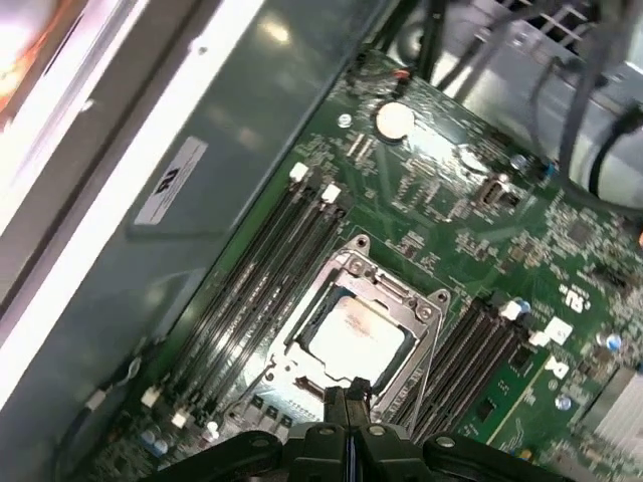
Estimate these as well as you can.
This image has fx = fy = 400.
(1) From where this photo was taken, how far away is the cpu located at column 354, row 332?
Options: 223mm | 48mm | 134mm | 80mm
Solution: 223mm
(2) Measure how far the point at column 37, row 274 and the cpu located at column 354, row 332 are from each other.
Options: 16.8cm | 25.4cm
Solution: 16.8cm
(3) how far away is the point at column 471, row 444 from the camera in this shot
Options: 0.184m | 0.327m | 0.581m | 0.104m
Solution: 0.104m
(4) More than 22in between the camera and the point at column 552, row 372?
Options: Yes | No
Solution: No
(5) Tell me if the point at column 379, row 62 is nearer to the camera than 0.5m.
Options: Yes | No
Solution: Yes
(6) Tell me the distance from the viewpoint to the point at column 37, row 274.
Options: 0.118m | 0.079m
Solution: 0.079m
